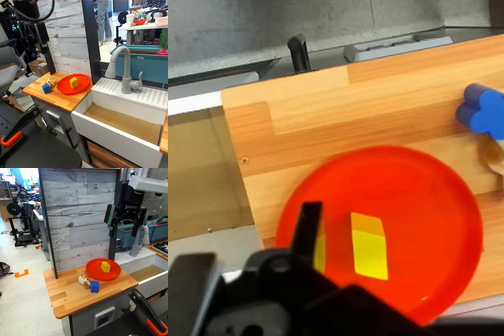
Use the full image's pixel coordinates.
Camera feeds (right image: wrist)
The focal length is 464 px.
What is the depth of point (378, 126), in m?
0.399
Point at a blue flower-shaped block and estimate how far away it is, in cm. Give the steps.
Pixel: (493, 113)
Edge pixels: (480, 134), (496, 90)
Apparent size = √((496 − 480)² + (134 − 90)²) = 47 px
Real size ≈ 3.5 cm
Distance from the camera = focal length × real size / apparent size = 464 × 3.5 / 47 = 34.6 cm
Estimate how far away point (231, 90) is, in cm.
37.9
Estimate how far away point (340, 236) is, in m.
0.420
